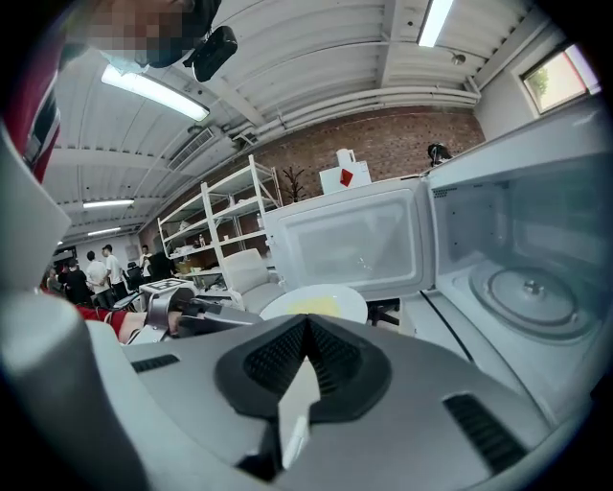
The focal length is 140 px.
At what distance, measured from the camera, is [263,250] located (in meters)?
2.443

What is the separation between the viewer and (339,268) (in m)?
0.302

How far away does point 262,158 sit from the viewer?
7.217 ft

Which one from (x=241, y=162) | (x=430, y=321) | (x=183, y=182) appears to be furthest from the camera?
(x=183, y=182)

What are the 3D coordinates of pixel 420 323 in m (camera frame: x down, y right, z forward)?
(0.148, 0.207, 0.201)

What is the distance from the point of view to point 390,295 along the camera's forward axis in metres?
0.272

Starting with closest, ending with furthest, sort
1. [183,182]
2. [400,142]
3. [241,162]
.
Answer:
[400,142]
[241,162]
[183,182]

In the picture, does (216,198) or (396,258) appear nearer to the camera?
(396,258)

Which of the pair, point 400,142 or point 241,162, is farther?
point 241,162

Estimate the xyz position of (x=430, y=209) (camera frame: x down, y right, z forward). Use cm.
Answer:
(-6.0, 22.9, 21.4)

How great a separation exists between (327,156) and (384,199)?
2.058 meters

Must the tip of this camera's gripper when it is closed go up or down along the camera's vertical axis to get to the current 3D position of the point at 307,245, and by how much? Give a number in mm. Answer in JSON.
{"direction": "up", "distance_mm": 47}

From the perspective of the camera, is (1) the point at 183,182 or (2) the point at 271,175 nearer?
(2) the point at 271,175

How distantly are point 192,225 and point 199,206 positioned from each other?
599mm

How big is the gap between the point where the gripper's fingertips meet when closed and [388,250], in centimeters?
23.5

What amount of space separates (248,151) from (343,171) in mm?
1855

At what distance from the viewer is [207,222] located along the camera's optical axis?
6.662 feet

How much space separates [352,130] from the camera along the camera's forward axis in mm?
1752

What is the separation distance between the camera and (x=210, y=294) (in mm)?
2298

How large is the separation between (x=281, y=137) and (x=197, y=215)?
2.393 meters

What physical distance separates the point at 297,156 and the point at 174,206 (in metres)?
3.612

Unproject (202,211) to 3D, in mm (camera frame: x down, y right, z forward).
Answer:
(-659, -2227, 2709)

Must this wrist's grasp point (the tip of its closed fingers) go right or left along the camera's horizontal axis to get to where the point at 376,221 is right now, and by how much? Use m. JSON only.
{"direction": "right", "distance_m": 0.143}

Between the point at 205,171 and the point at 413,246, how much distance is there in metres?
3.429

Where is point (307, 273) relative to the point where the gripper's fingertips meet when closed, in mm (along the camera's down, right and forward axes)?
(20, 12, 220)

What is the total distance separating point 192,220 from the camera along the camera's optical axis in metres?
2.832

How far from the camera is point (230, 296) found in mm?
2134
